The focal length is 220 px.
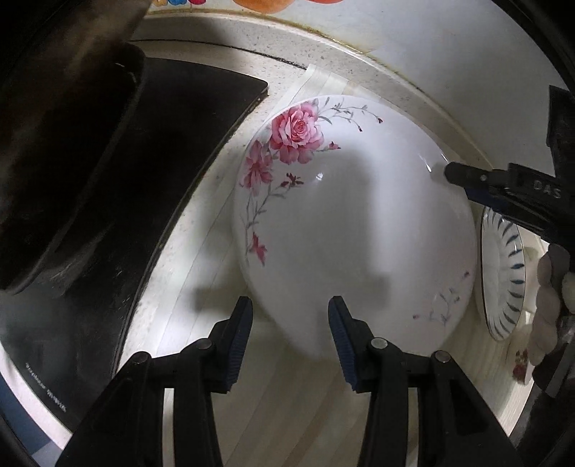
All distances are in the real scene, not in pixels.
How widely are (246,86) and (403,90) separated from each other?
0.600 ft

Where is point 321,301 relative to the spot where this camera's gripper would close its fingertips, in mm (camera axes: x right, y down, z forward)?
(20, 0, 5)

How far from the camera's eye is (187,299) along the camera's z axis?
136 millimetres

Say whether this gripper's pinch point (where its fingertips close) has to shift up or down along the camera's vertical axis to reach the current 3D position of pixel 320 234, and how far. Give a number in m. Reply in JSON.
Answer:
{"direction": "up", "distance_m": 0.043}

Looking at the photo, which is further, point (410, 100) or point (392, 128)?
point (410, 100)

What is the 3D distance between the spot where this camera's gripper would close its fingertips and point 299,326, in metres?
0.015

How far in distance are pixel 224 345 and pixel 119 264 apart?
4.45 inches

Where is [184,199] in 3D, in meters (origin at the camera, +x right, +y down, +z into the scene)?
(-0.076, -0.034, 0.145)

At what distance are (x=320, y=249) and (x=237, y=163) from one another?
9.0 centimetres

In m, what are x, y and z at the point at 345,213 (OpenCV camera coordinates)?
(0.040, -0.023, 0.151)

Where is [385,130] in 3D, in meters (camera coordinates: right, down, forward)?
(0.077, -0.093, 0.148)

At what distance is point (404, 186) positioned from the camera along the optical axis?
155mm

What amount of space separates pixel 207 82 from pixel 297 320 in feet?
0.749

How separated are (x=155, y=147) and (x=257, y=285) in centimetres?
13.9

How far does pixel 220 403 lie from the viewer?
0.414 feet

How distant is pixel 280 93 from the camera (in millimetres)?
180

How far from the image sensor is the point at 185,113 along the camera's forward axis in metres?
0.154

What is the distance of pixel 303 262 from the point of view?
5.52 inches

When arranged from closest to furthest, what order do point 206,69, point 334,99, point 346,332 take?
1. point 346,332
2. point 334,99
3. point 206,69

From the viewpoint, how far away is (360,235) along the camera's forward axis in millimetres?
151

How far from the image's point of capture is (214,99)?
163mm

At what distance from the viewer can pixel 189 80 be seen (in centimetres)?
16.0

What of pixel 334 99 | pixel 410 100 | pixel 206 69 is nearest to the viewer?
pixel 334 99

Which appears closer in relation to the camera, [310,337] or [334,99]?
[310,337]

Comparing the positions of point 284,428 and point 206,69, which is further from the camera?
point 206,69

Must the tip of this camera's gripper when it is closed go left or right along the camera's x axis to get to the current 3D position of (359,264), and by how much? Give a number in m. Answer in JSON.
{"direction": "right", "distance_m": 0.049}

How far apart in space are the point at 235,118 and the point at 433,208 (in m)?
0.184
